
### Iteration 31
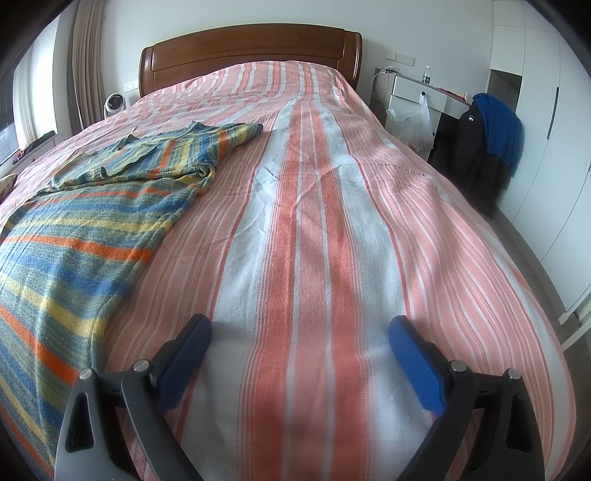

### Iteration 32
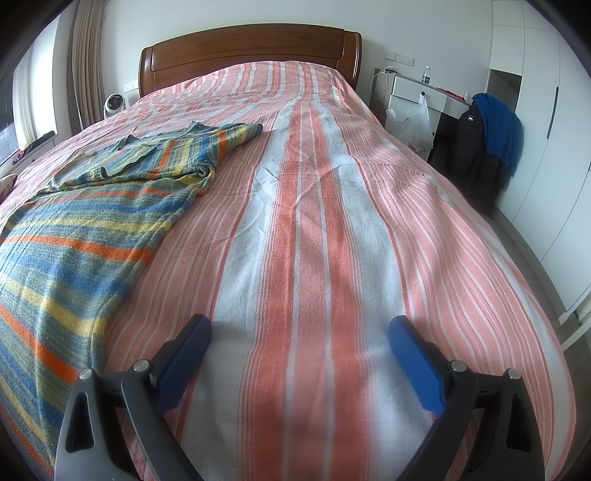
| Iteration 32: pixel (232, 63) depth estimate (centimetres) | 131.6 |
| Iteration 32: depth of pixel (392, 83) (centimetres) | 122.7 |
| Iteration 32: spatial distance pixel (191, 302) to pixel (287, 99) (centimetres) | 87.4 |
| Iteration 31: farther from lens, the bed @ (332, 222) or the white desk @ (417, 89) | white desk |
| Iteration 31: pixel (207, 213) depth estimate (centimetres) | 16.7 |
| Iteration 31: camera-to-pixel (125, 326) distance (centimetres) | 9.2 |
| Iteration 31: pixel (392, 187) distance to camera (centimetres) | 20.9 |
